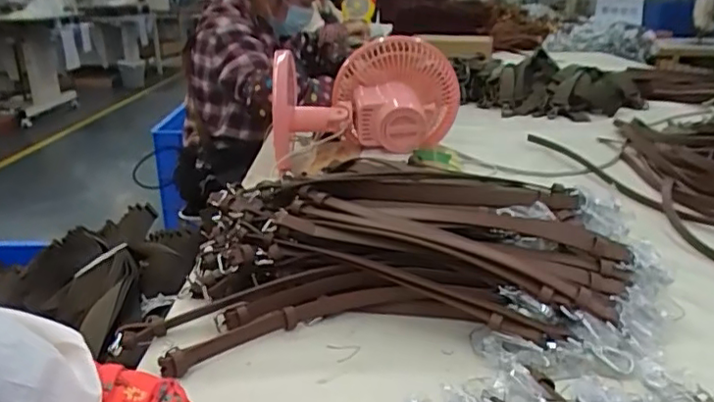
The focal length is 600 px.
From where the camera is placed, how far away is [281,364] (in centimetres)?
49.8

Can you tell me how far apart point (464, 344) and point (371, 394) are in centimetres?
11.6

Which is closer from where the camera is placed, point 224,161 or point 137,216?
point 137,216

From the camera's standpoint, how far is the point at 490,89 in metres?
1.308

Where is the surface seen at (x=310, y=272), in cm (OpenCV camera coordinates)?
(-4.5, 6.8, 57.3)

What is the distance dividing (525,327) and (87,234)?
0.840m

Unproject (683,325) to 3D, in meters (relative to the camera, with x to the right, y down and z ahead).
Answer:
(0.311, 0.118, 0.570)

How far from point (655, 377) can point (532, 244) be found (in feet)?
0.496

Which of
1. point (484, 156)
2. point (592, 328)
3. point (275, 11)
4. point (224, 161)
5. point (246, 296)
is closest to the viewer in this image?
point (592, 328)

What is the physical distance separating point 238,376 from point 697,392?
34.8 centimetres

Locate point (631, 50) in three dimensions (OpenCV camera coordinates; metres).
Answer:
(1.152, -0.632, 2.515)

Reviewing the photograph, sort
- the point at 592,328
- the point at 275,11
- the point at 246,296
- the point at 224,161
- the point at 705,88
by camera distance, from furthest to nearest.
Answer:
the point at 705,88, the point at 224,161, the point at 275,11, the point at 246,296, the point at 592,328

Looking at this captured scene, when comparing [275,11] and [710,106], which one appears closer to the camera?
[275,11]

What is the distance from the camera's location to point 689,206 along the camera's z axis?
2.725 feet

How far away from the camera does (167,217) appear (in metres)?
1.769

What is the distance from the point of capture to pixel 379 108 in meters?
0.856

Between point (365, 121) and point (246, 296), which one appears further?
point (365, 121)

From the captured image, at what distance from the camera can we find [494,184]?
0.627m

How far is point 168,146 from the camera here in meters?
1.742

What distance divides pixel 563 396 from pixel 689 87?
4.357 ft

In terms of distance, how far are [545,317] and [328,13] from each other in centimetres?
163.7

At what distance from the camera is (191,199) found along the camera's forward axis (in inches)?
57.20

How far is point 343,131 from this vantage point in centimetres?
90.0
